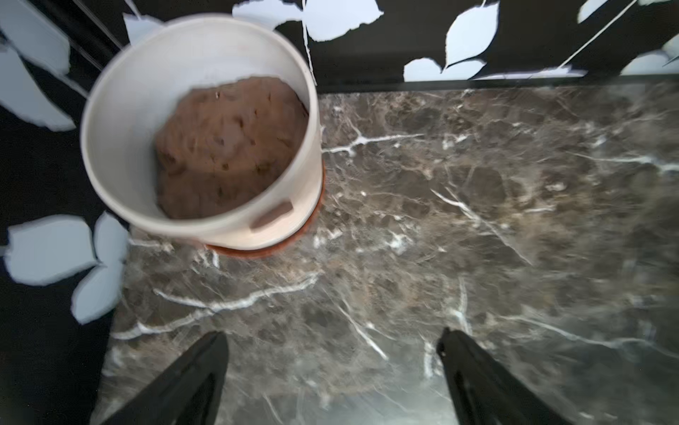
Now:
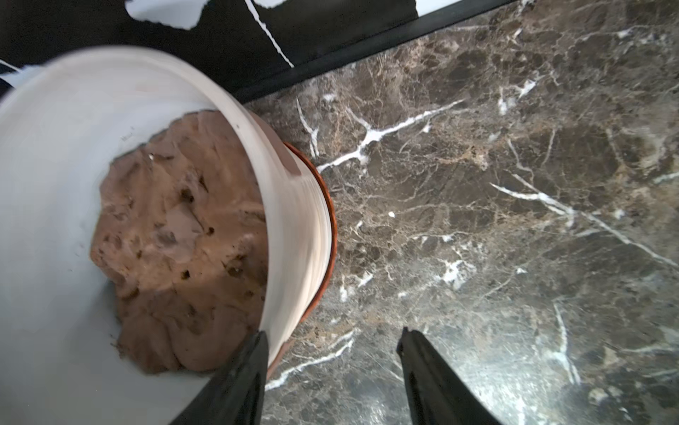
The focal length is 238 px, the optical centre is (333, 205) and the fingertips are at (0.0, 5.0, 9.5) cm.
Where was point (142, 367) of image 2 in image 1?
[170, 215]
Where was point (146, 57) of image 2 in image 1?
[266, 30]
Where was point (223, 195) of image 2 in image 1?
[266, 125]
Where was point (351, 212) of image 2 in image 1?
[336, 186]
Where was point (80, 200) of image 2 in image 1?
[161, 105]
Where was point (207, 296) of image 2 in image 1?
[237, 180]
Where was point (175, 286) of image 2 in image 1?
[214, 172]
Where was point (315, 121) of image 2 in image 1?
[325, 120]
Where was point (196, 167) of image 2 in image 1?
[252, 106]
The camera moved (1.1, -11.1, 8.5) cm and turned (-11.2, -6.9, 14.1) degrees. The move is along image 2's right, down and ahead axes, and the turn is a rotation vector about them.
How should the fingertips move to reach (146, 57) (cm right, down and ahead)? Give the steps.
In image 1: (266, 30)
Lens distortion: small, but non-square pixels can throw off triangulation
Estimated depth ≈ 12.1 cm
Right of the camera ≈ -9.5 cm
Down from the camera ≈ -7.1 cm
Offset = (right, down, depth) − fingertips = (-9.5, -7.1, 12.1) − (0.0, 5.0, 9.5) = (-9.5, -12.1, 2.6) cm
Is that point where the fingertips would close? no
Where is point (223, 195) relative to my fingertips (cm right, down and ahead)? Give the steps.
In image 1: (266, 125)
Lens distortion: small, but non-square pixels can throw off triangulation
Estimated depth ≈ 17.0 cm
Right of the camera = (x − centre x) × depth ÷ focal length = (223 − 333) × 17.0 ÷ 238 = -7.9 cm
Down from the camera = (y − centre y) × depth ÷ focal length = (195 − 205) × 17.0 ÷ 238 = -0.7 cm
Offset = (right, down, depth) − fingertips = (-7.9, -0.7, 17.0) − (0.0, 5.0, 9.5) = (-7.9, -5.7, 7.5) cm
Is that point where the fingertips would close? no
